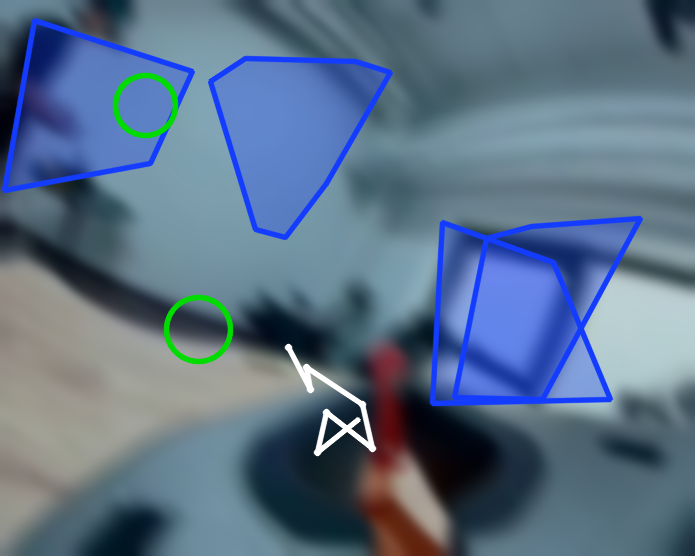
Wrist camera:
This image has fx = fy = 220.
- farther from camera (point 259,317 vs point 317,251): point 317,251
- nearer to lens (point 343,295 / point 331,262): point 343,295
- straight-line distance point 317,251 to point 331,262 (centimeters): 19
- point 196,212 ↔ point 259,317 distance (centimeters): 101
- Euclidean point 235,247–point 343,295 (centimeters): 102
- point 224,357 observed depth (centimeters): 51
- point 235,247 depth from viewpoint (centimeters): 188
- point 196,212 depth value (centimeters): 166
